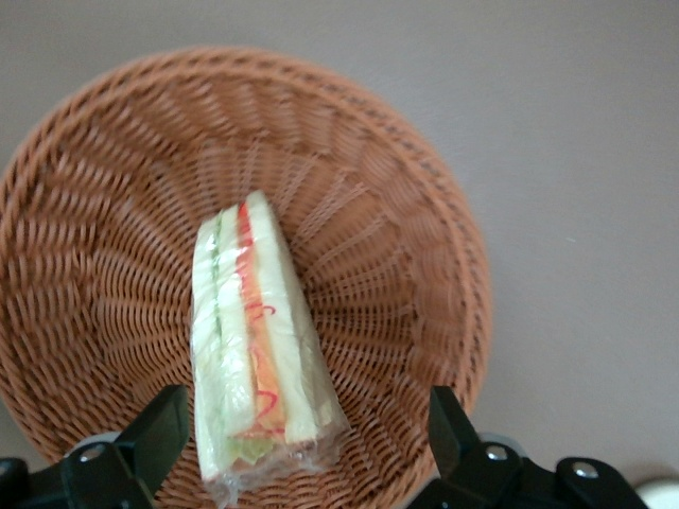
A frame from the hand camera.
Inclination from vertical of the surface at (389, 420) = 44 degrees
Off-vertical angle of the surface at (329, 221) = 85 degrees
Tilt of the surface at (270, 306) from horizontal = 42 degrees
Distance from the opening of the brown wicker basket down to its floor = 46 mm
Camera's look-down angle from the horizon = 81 degrees
